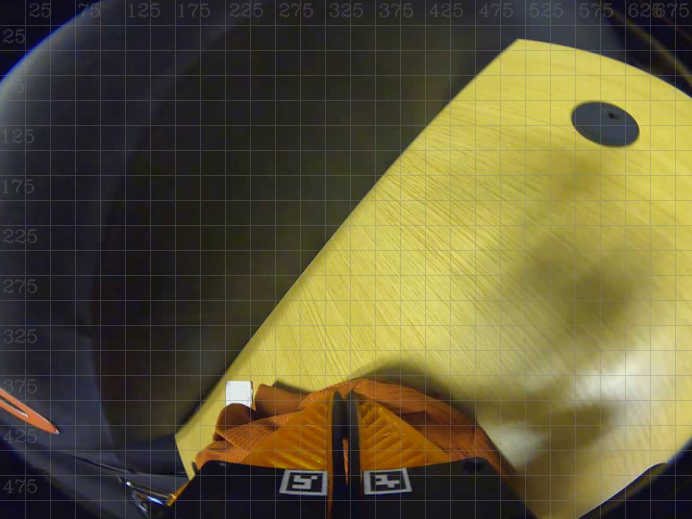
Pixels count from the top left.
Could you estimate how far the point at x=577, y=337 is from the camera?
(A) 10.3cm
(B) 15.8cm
(A) 10.3cm

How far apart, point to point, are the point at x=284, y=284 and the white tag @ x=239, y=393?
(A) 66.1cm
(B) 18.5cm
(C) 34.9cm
(B) 18.5cm

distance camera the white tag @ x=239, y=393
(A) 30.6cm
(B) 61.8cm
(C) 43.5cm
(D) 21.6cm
(A) 30.6cm

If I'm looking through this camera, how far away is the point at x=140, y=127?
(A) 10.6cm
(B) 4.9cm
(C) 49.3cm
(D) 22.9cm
(A) 10.6cm

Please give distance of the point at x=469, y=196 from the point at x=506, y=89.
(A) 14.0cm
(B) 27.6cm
(A) 14.0cm

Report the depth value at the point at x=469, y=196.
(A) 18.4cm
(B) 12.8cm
(A) 18.4cm

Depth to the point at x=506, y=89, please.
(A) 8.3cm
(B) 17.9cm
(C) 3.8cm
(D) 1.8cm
(B) 17.9cm

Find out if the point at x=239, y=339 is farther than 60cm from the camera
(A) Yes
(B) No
(B) No

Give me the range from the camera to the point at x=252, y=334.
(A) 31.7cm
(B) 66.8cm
(A) 31.7cm

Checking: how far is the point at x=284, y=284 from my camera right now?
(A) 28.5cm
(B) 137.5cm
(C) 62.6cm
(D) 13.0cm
(A) 28.5cm

